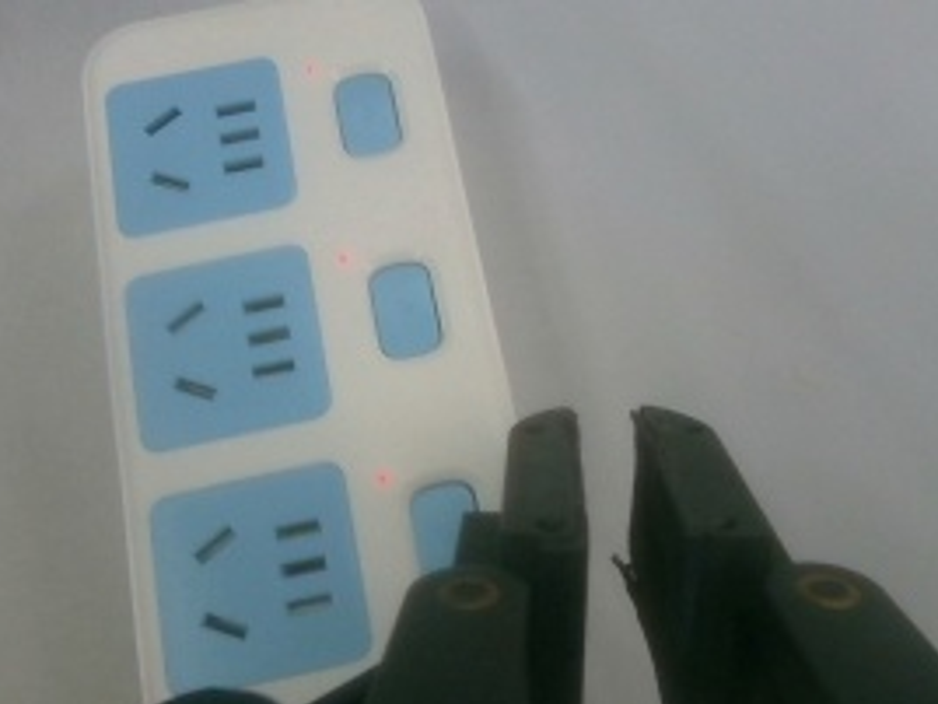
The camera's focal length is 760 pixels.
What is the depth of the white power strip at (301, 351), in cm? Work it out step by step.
True span ≈ 7.0 cm
Edge pixels: (109, 372), (495, 331)
Apparent span = √((495 − 109)² + (372 − 331)²) = 388 px
Depth = focal length × true span / apparent span = 760 × 7.0 / 388 = 13.7 cm
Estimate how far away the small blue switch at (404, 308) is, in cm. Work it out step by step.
True span ≈ 1.7 cm
Edge pixels: (396, 264), (414, 353)
Apparent span = √((414 − 396)² + (353 − 264)²) = 91 px
Depth = focal length × true span / apparent span = 760 × 1.7 / 91 = 14.2 cm
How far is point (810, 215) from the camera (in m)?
0.177
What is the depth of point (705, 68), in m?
0.185
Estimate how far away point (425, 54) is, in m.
0.153
